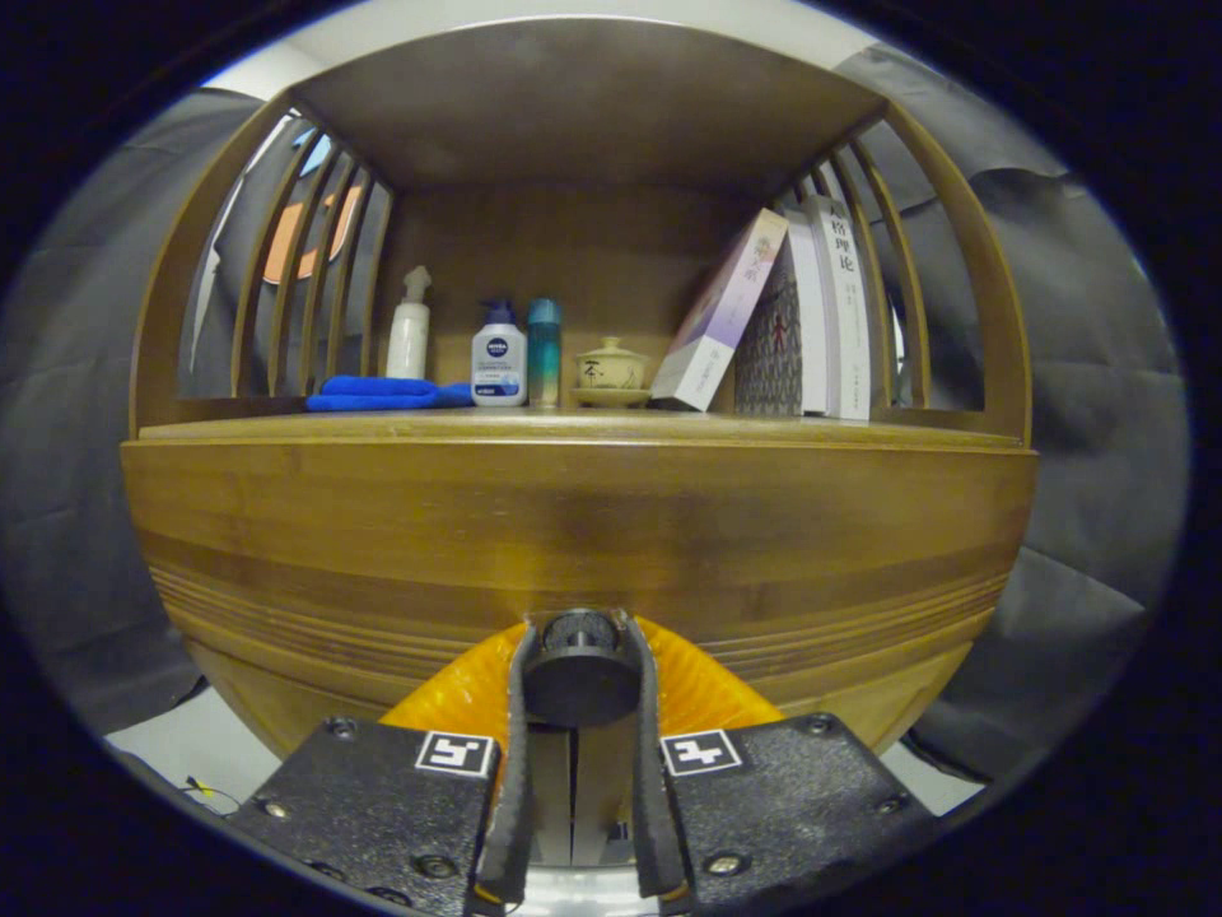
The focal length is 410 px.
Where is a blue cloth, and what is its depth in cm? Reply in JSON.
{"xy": [353, 392], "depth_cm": 32.2}
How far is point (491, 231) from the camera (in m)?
0.434
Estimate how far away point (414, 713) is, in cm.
7.6
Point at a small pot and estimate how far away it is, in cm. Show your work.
Position in the image: (607, 367)
Opposite edges: (575, 362), (644, 362)
Size in pixels = 644 - 575 = 69 px
True size ≈ 6.9 cm
Depth = focal length × true size / size in pixels = 410 × 6.9 / 69 = 41.0 cm
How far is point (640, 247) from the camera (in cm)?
44.7
